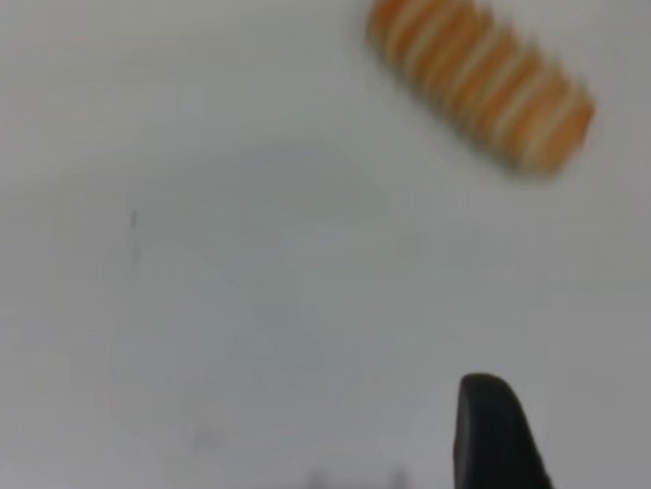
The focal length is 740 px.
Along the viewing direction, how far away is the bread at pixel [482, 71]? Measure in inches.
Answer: 16 inches.
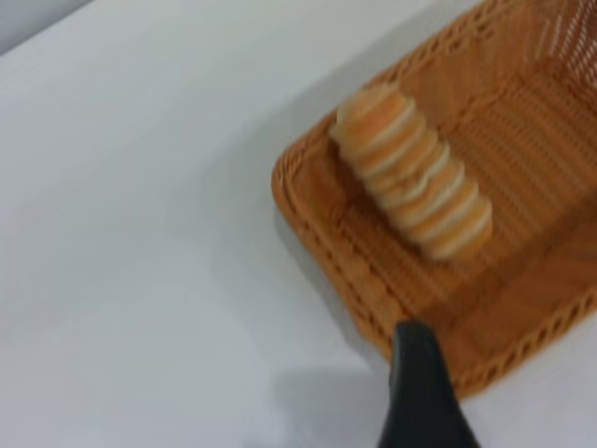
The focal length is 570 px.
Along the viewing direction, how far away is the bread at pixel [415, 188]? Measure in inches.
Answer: 14 inches.
